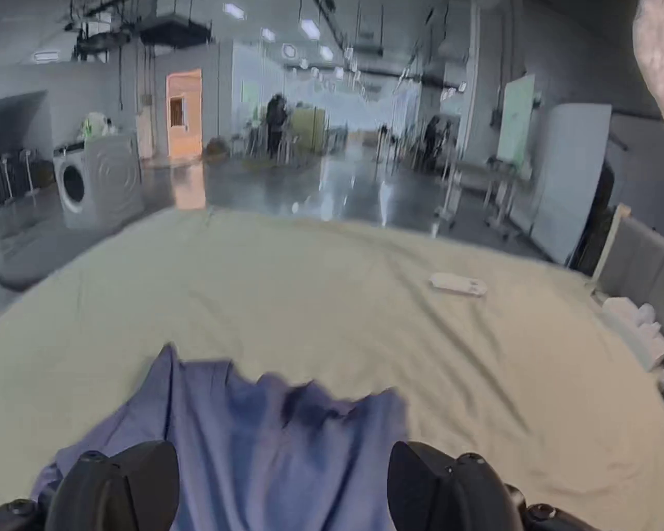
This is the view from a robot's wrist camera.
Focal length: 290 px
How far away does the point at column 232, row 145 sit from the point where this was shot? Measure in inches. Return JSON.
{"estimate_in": 245}
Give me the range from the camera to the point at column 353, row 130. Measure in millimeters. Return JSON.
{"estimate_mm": 6339}
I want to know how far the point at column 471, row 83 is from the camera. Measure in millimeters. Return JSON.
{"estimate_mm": 4813}
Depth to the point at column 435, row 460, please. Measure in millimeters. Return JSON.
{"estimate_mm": 78}
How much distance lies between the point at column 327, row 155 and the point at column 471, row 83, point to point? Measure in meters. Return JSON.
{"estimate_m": 3.55}
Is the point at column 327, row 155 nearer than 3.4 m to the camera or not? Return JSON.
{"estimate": false}
